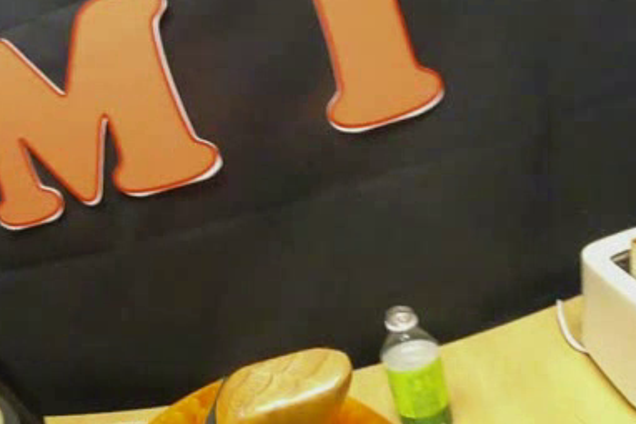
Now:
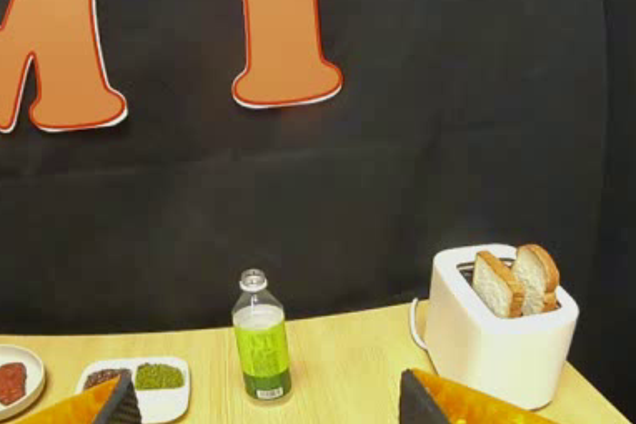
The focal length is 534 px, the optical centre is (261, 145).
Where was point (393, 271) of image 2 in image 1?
[528, 276]
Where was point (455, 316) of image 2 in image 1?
[623, 312]
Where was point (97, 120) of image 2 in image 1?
[190, 175]
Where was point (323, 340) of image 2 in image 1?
[475, 363]
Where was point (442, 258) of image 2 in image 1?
[590, 252]
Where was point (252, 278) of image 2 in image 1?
[398, 316]
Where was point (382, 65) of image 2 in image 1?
[478, 60]
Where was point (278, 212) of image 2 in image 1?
[401, 236]
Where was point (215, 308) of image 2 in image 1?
[356, 350]
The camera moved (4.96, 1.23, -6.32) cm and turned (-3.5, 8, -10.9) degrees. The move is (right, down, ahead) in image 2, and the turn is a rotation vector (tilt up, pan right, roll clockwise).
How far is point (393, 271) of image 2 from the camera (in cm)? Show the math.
Match in image 1: (528, 276)
Lens distortion: too large to triangulate
Depth ~ 87.3 cm
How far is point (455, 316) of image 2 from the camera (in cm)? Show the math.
Match in image 1: (623, 312)
Lens distortion: too large to triangulate
Depth ~ 55.6 cm
